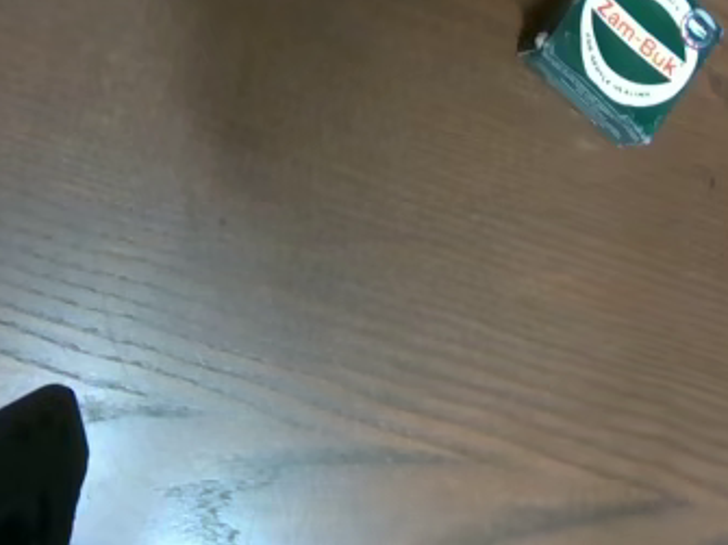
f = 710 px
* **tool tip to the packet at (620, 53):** 22 centimeters
